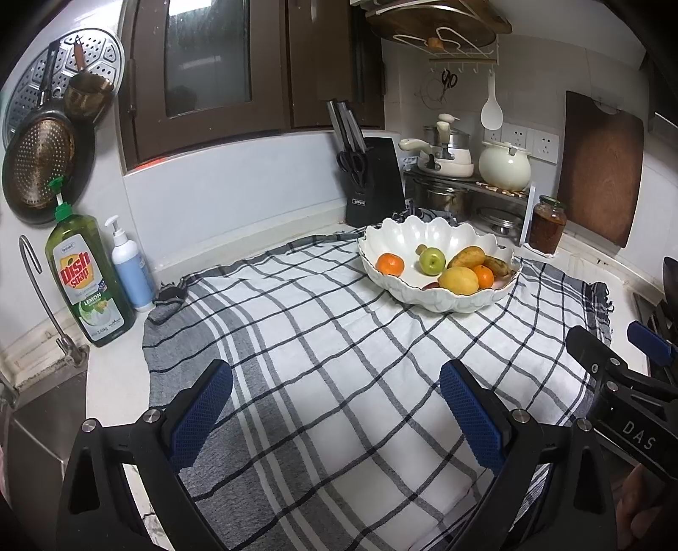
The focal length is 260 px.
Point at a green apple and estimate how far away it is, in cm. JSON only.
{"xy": [432, 261], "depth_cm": 42.4}
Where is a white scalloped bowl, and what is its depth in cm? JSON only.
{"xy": [401, 240], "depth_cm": 51.3}
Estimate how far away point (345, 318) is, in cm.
37.3
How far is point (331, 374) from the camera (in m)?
0.29
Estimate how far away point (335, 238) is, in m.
0.58
